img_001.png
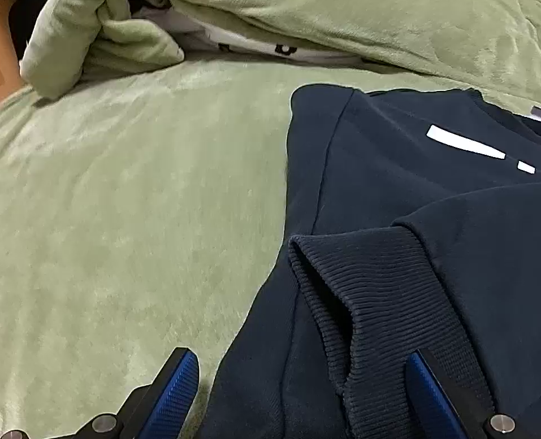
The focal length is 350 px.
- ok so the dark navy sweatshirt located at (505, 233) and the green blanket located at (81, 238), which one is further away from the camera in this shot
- The green blanket.
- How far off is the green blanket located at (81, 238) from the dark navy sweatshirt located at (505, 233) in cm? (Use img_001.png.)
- Approx. 24.5 centimeters.
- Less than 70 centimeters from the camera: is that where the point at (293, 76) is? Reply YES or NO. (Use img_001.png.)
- YES.
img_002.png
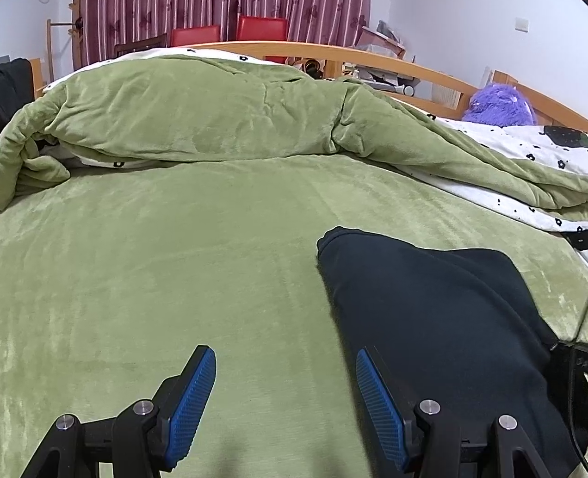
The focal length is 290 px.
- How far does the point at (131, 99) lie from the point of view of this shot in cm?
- Approx. 51.0 centimeters.
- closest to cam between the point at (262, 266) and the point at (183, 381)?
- The point at (183, 381).
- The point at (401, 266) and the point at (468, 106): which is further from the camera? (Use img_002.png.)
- The point at (468, 106).
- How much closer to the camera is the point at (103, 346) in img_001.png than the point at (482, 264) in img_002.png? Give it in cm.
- 15.6 centimeters.
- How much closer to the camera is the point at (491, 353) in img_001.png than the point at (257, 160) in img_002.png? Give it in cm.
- 46.7 centimeters.
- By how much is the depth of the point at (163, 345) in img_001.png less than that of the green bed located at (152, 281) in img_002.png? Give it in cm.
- 15.9 centimeters.
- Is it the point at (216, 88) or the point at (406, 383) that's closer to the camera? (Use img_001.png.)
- The point at (406, 383).
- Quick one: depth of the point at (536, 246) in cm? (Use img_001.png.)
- Approx. 13.0 centimeters.
